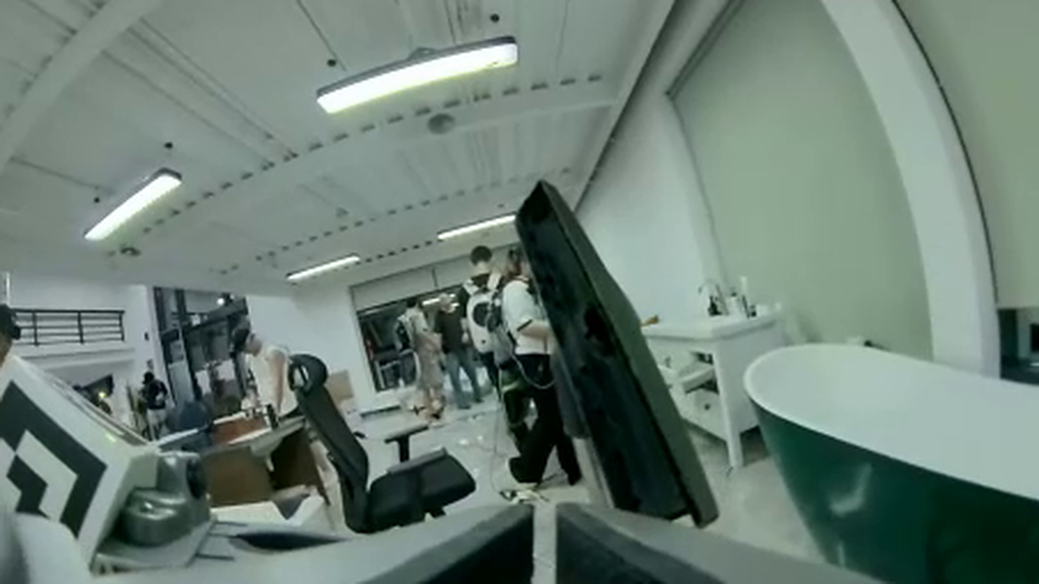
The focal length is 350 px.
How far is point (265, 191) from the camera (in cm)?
240.4
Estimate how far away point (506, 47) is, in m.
1.60
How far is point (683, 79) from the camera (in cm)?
215.6
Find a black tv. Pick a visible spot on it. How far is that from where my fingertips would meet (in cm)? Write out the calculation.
Where the fingertips would meet: pixel (521, 491), depth ~ 10.7 cm
Black tv: pixel (607, 352), depth ~ 21.0 cm
Forward = object depth - fingertip depth = 21.0 - 10.7 = 10.3 cm
Right of the fingertips ~ 4.7 cm
Down from the fingertips ~ -3.8 cm
Straight-line distance = sqrt(forward**2 + right**2 + down**2) = sqrt(10.3**2 + 4.7**2 + (-3.8)**2) = 11.9 cm
